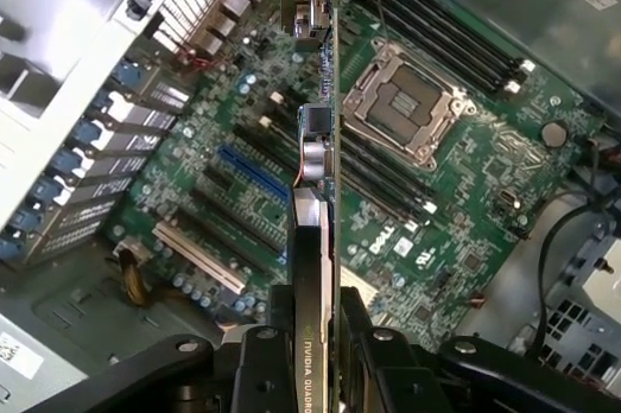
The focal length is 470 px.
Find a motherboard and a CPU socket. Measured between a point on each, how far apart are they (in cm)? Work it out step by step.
Motherboard: at (463, 134), depth ≈ 37.8 cm
CPU socket: at (403, 105), depth ≈ 37.7 cm
Gap across the image ≈ 5.5 cm
Depth gap = 37.8 - 37.7 = 0.1 cm
Distance = √(gap across the image² + depth gap²) = √(5.5² + 0.1²) = 5.5 cm
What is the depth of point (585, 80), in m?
0.358
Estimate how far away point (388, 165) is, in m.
0.379
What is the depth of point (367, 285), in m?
0.379
